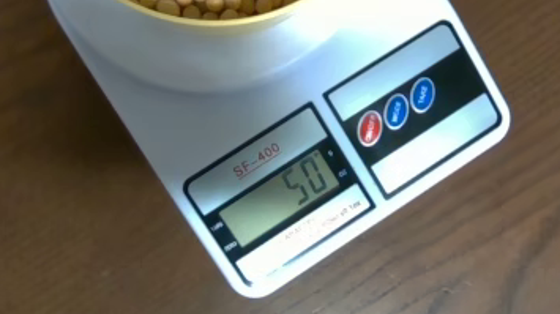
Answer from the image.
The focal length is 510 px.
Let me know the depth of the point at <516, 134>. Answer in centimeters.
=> 24.9 centimeters.
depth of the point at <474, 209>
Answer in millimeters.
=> 244 millimeters.
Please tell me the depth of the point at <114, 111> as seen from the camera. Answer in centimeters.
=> 24.5 centimeters.
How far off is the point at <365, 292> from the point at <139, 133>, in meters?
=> 0.125 meters.
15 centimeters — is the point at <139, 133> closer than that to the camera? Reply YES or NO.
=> NO.
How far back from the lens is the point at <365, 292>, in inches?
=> 9.4 inches.
